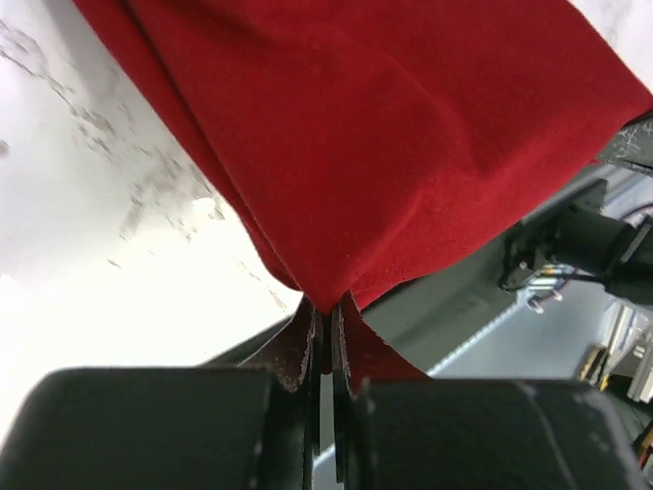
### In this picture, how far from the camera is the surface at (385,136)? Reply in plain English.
About 14.2 cm from the camera.

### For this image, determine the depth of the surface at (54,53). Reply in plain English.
Somewhere near 14.3 cm.

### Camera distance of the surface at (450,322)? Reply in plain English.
That's 38.4 cm.

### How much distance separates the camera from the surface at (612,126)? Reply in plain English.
I'd estimate 16.7 cm.

